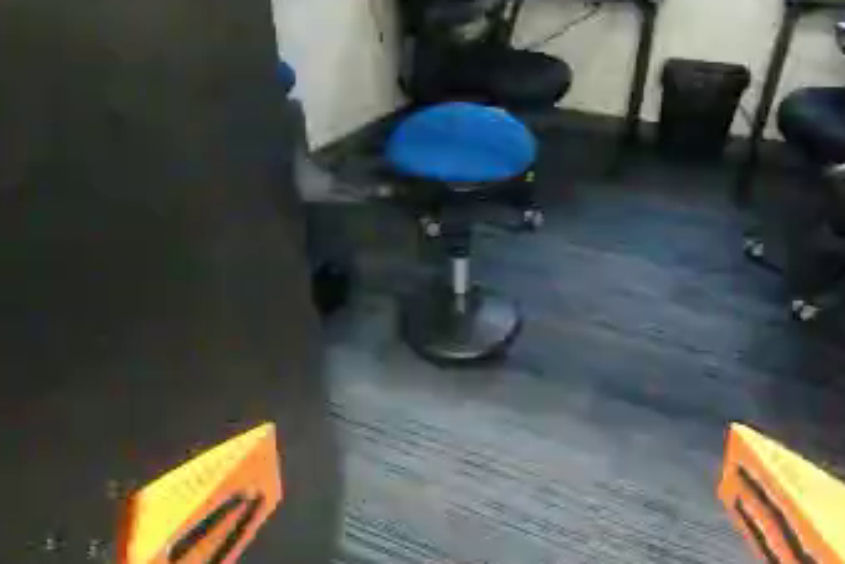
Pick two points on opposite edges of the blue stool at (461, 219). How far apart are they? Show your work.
Real span ≈ 60.3 cm
Edge pixels: (461, 103), (461, 361)
Apparent span = 361 - 103 = 258 px
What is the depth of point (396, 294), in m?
1.734
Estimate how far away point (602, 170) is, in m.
2.579
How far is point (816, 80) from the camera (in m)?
2.533
